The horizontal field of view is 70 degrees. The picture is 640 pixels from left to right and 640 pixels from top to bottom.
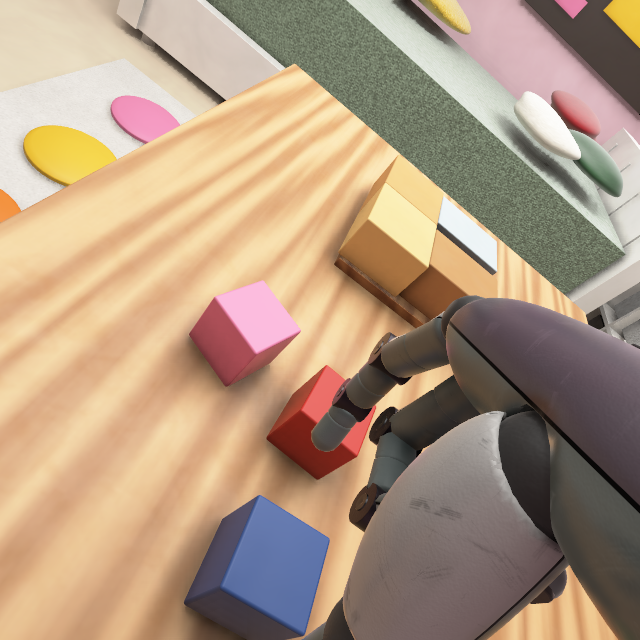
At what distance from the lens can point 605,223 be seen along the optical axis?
7.324 ft

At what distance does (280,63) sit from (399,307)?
1857 millimetres

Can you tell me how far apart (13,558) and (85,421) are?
82 millimetres

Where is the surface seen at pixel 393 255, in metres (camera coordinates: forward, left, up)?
(0.526, -0.084, 0.074)

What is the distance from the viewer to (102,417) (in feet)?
0.99

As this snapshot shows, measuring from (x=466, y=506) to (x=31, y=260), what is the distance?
360 mm

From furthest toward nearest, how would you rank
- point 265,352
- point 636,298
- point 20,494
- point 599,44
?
point 599,44
point 636,298
point 265,352
point 20,494

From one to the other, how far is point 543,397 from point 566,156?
229.2cm

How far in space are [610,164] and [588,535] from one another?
98.74 inches

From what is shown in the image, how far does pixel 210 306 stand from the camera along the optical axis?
0.35m

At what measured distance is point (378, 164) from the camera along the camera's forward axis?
802 millimetres

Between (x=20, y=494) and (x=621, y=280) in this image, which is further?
(x=621, y=280)

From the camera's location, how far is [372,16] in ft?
6.26

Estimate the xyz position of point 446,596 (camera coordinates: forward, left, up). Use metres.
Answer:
(0.077, -0.021, -0.047)

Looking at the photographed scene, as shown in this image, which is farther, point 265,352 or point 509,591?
point 265,352

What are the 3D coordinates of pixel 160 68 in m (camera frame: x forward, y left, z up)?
(2.061, 0.717, 1.131)

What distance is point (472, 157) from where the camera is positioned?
6.653 feet

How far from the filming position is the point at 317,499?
35.9 centimetres

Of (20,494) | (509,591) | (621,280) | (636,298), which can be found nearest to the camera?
(509,591)

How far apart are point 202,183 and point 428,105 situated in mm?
1746

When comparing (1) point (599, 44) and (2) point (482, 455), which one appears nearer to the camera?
(2) point (482, 455)

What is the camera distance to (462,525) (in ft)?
0.25

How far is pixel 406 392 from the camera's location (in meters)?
0.49
